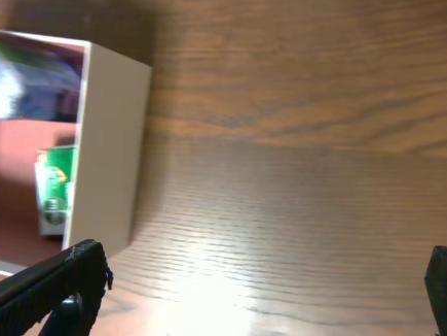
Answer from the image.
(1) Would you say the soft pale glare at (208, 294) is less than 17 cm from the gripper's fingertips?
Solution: no
